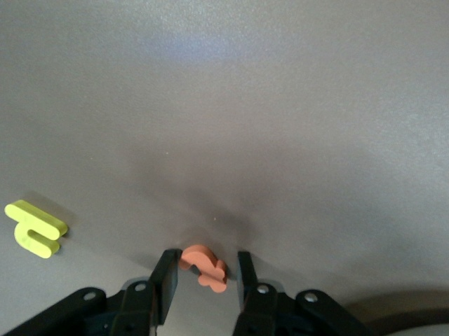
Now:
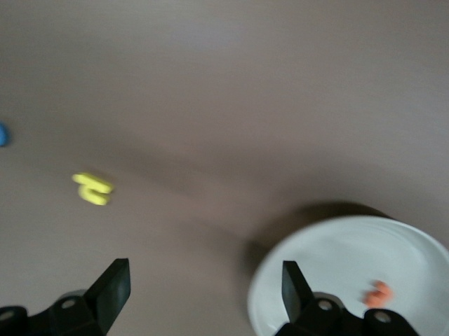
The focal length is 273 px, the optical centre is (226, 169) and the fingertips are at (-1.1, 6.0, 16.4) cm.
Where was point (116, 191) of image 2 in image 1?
[73, 235]
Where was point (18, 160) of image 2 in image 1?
out of view
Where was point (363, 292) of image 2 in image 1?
out of view
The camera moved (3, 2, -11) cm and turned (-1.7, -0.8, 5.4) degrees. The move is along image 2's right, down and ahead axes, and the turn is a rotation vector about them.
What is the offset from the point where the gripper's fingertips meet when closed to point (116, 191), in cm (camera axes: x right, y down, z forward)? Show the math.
Match in image 1: (73, 235)
Lens distortion: small
Corrected for the turn = (73, 235) rotated by (1.7, 0.8, -5.4) degrees = (85, 240)
Parallax in y = 240 - 191 = 49 px
Pixels from centre = 240 - 169 = 71 px
Depth = (focal length × move down - pixels from centre × move ahead) / parallax = (273 × 2 - 71 × (-11)) / 49 = (546 - (-781)) / 49 = 1327 / 49 = 27.1 cm
Right of the camera = (x - centre x) × depth / focal length = (116 - 226) × 27.1 / 273 = -10.9 cm
Down from the camera = (y - centre y) × depth / focal length = (191 - 169) × 27.1 / 273 = 2.2 cm
Offset = (right, down, depth) - fingertips = (-10.9, 2.2, 27.1) - (-1.1, 6.0, 16.4) = (-9.8, -3.8, 10.7) cm
Between the fingers? no
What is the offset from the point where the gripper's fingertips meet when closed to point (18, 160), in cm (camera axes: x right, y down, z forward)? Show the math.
Match in image 1: out of view, so can't triangulate
Depth by eye ≈ 27.2 cm
Right of the camera ≈ -21.0 cm
Down from the camera ≈ -0.9 cm
Offset = (right, down, depth) - fingertips = (-21.0, -0.9, 27.2) - (-1.1, 6.0, 16.4) = (-19.9, -6.9, 10.8) cm
Between the fingers? no
